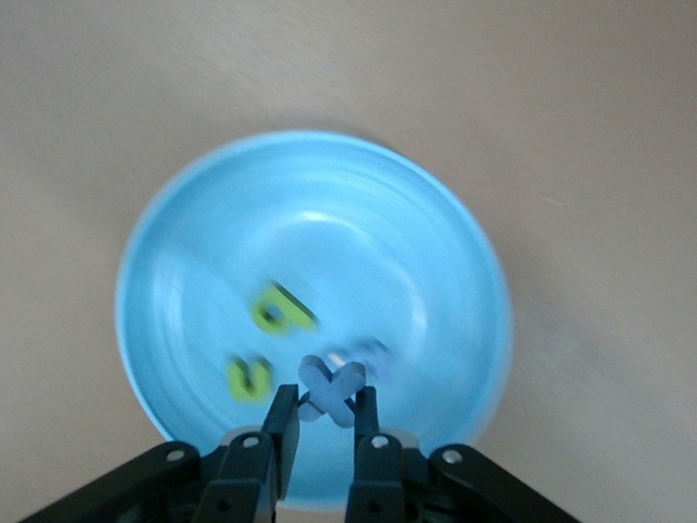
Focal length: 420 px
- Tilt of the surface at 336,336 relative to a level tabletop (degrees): 1
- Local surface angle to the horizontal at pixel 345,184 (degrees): 21
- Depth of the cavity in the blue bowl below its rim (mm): 20
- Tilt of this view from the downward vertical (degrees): 11
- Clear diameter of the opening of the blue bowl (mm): 189
